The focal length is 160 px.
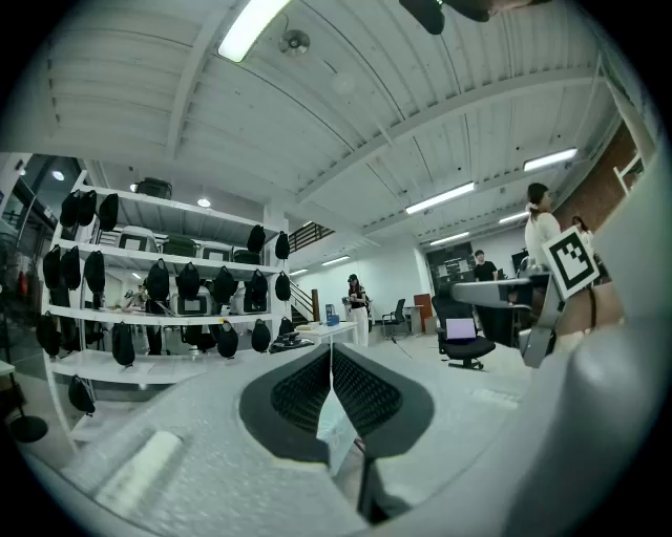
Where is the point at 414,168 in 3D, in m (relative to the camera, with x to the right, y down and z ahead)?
(1.311, -1.558, 2.096)

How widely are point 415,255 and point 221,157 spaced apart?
4.906 m

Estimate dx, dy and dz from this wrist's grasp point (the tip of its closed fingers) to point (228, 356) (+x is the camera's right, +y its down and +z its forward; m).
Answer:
(-0.751, 0.595, 0.837)

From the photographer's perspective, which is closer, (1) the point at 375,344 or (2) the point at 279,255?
(2) the point at 279,255

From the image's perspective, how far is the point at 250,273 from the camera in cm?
133.9

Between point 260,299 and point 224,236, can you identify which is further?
point 224,236

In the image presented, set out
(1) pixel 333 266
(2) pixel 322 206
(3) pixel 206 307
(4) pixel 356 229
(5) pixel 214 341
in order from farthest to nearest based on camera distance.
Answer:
(1) pixel 333 266, (4) pixel 356 229, (2) pixel 322 206, (5) pixel 214 341, (3) pixel 206 307

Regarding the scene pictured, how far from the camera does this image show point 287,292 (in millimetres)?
1398

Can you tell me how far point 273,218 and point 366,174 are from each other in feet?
5.160

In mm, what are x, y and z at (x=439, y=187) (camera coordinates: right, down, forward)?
(2083, -1537, 2515)

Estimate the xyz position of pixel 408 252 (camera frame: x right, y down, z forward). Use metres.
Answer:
(2.349, -0.446, 4.486)

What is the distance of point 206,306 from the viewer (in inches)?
42.28

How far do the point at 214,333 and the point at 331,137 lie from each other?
2.811 metres

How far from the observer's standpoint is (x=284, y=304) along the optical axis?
4.701ft

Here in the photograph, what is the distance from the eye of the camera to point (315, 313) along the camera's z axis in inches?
190.99

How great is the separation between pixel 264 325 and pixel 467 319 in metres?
2.126

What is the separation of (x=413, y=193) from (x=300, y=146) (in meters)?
2.241

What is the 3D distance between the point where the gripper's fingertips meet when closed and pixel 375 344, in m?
3.877

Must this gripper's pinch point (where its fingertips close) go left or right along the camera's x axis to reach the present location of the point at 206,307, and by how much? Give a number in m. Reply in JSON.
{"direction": "left", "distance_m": 1.014}

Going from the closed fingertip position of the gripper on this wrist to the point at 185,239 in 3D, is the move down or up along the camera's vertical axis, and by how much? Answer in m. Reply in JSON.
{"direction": "up", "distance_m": 0.288}

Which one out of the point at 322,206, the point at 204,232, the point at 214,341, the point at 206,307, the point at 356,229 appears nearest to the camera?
the point at 206,307

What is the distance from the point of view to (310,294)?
6.085m

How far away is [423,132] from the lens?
57.90 inches

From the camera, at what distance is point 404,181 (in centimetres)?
242.0

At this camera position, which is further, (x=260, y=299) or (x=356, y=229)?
(x=356, y=229)

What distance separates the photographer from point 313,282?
6.176 m

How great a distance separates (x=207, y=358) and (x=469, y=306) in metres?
2.853
